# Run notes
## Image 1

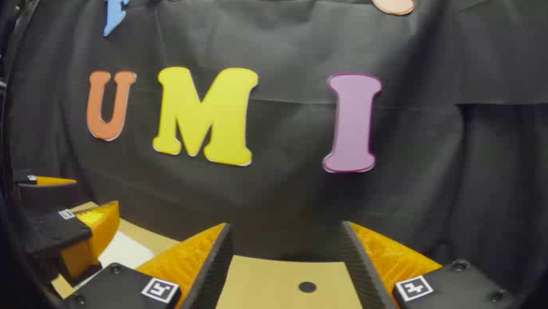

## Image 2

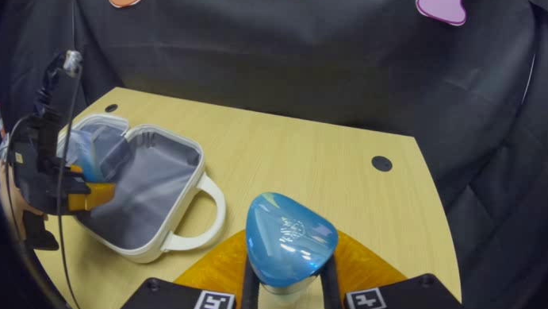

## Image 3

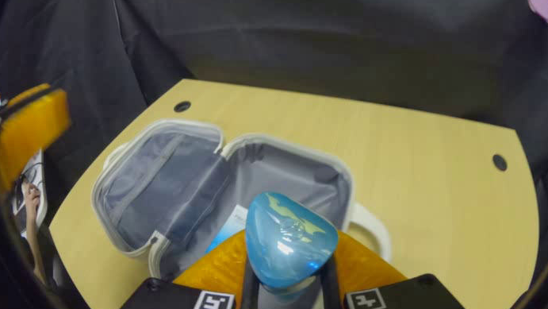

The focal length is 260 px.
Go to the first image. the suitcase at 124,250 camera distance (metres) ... 0.725
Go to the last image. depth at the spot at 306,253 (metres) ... 0.100
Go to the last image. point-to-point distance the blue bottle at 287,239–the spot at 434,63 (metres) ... 0.566
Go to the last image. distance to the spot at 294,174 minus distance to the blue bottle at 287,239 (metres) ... 0.303
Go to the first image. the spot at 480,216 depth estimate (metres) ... 0.683
